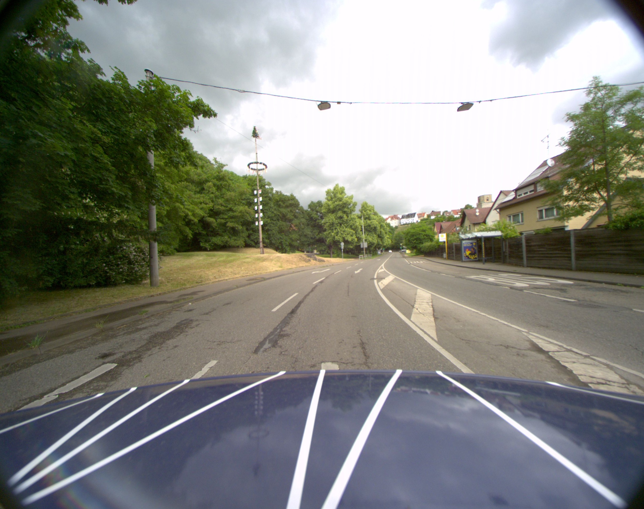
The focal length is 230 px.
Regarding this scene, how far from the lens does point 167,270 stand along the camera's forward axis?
15866 mm

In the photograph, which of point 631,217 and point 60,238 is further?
point 631,217

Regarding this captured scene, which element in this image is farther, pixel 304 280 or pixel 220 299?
pixel 304 280

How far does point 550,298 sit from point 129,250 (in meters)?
16.9

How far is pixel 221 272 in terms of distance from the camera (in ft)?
52.3

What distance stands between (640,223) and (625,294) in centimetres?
387

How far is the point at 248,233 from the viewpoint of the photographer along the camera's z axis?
4362cm

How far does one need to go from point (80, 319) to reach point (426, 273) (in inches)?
714

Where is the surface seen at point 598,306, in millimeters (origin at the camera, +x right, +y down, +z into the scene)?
(7595, 1351, 6247)

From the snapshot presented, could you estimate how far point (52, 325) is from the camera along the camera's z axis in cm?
575

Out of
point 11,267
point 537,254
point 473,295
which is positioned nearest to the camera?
point 11,267

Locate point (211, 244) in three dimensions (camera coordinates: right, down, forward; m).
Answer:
(-18.47, -2.13, 37.50)

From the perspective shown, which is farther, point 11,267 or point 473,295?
point 473,295

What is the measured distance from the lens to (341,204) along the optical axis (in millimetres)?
43483

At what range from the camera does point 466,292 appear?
8.92 metres

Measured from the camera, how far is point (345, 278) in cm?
1488

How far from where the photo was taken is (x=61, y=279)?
7147 mm

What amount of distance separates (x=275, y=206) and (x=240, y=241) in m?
24.0

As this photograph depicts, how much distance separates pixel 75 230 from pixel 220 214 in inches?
1474

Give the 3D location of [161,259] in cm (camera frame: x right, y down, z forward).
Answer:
(-865, 13, 1206)

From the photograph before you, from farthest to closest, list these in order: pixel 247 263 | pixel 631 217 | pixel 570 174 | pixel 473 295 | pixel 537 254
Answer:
pixel 247 263 > pixel 537 254 > pixel 570 174 > pixel 631 217 > pixel 473 295

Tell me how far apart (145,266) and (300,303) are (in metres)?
9.15

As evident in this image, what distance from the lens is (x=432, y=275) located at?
51.1 ft
